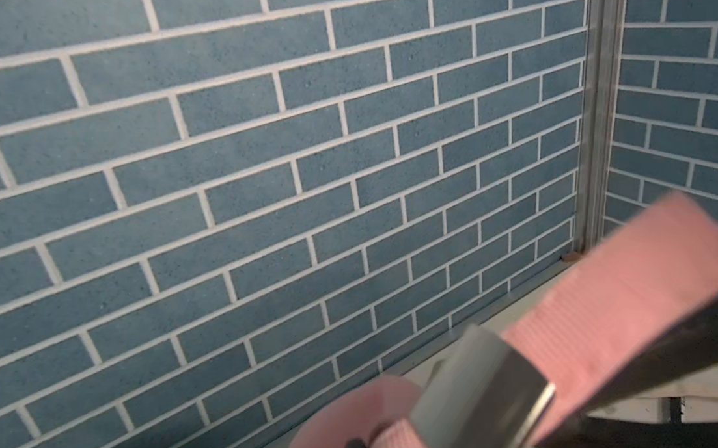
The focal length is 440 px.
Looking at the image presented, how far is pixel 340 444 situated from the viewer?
12.7 centimetres

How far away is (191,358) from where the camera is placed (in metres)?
0.46

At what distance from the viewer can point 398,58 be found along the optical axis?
0.47 m

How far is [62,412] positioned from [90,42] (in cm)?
30.5

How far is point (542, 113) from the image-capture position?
2.042 ft

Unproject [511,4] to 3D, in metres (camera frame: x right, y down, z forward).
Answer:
(0.191, -0.257, 0.524)

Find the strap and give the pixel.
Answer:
(631, 292)

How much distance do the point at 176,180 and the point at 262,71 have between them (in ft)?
0.39

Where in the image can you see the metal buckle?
[482,421]

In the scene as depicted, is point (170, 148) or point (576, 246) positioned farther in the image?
point (576, 246)

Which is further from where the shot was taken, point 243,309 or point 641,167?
point 641,167

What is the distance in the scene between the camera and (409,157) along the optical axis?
0.52 metres

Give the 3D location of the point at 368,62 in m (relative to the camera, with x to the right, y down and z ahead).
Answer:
(0.010, -0.160, 0.452)

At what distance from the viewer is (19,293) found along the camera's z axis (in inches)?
14.42

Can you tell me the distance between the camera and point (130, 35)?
0.34 m

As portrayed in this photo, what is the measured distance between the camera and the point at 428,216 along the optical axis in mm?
571

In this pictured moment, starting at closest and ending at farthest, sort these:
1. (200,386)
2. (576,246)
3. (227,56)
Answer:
(227,56) < (200,386) < (576,246)

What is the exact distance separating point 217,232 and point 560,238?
58.6 centimetres

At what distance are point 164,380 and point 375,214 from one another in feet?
0.89
